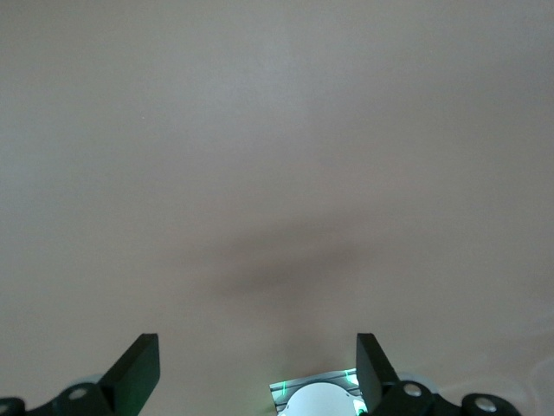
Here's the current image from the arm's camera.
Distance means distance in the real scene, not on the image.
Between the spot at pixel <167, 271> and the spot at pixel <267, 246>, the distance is 19.2 cm.
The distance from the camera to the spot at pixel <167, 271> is 62.4 cm.
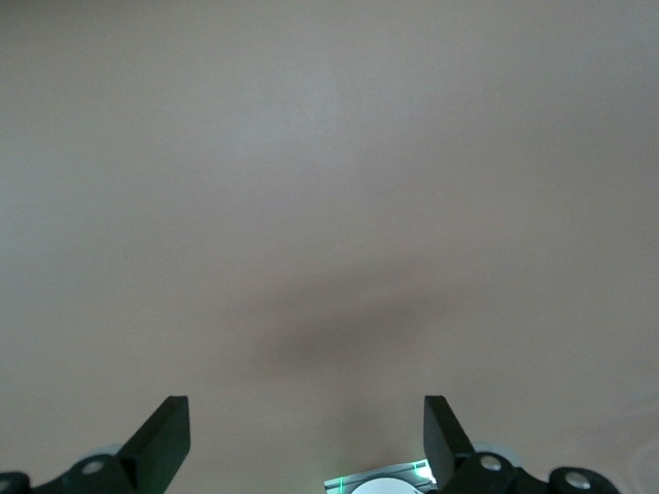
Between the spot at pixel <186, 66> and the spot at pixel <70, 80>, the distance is 16.7 cm.
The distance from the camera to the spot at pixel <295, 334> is 63.4 cm.
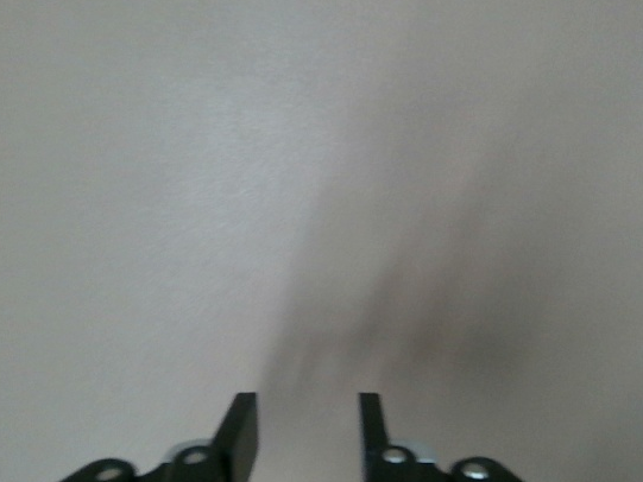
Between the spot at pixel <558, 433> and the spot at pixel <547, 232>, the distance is 10.1 cm.
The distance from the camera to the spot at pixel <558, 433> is 22.3 cm.
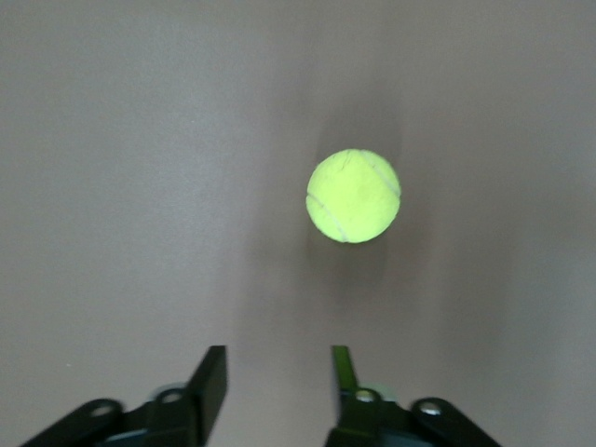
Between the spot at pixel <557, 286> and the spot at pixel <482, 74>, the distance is 19.3 cm.
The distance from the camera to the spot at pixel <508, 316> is 31.1 cm.
